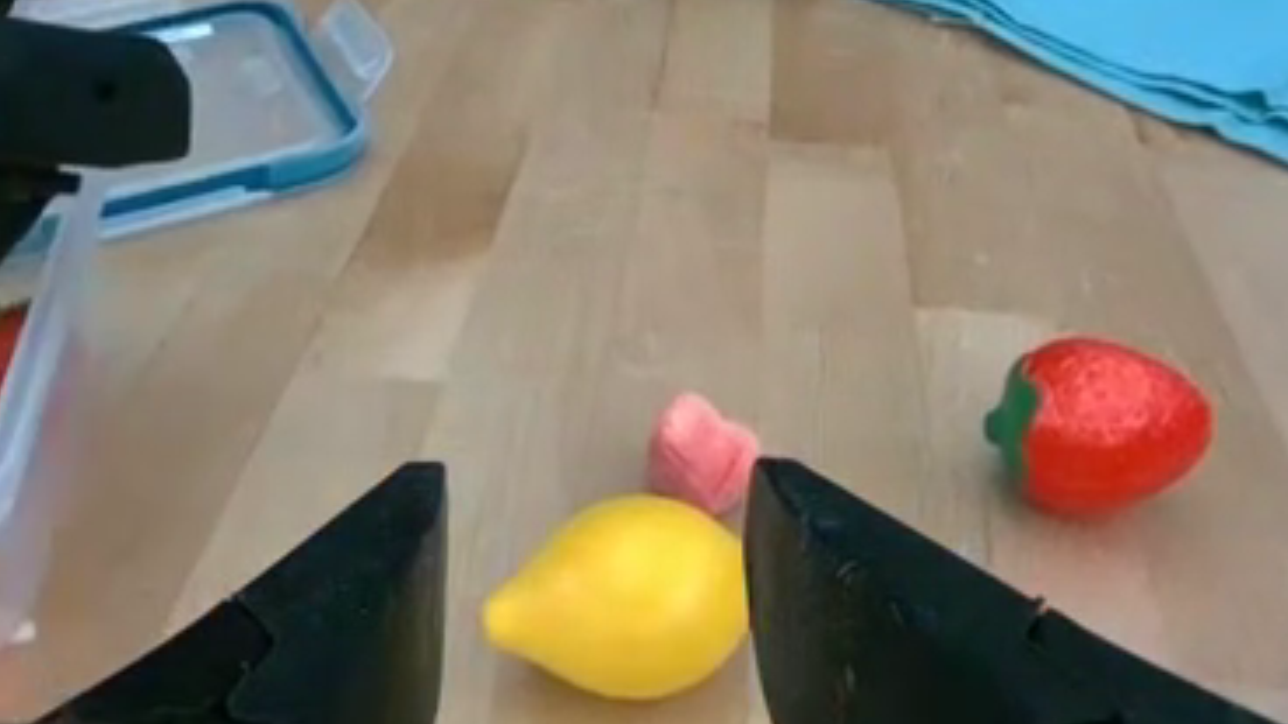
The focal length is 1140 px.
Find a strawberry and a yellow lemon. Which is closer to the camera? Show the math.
Strawberry: pixel (1093, 424), depth ≈ 26.8 cm
Yellow lemon: pixel (628, 599), depth ≈ 23.4 cm
Depths: 23.4 < 26.8
Closer: yellow lemon
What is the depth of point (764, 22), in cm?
53.0
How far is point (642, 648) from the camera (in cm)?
23.5
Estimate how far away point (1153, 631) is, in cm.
26.3
